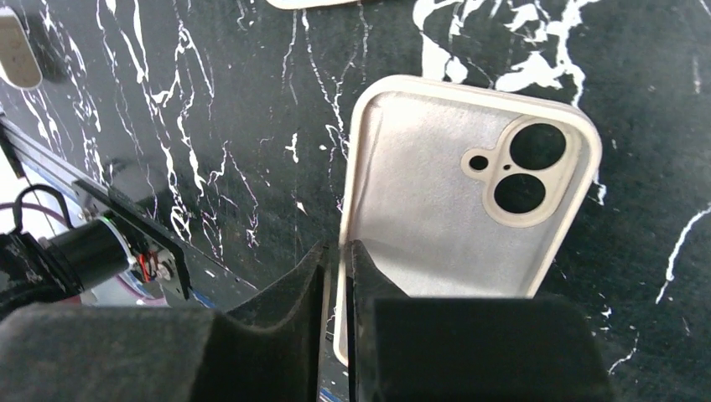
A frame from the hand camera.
| the surface at (x=594, y=106) / the surface at (x=671, y=249) distance | 5.1 cm. |
| depth at the surface at (x=531, y=255) | 13.1 cm. |
| further back: the surface at (x=445, y=254) or the surface at (x=604, y=214) | The surface at (x=445, y=254). |
| farther from viewpoint the surface at (x=115, y=373) vs the surface at (x=594, y=106) | The surface at (x=594, y=106). |
| the surface at (x=608, y=174) depth estimate | 11.2 cm. |
| depth reading for the surface at (x=671, y=249) | 11.1 cm. |
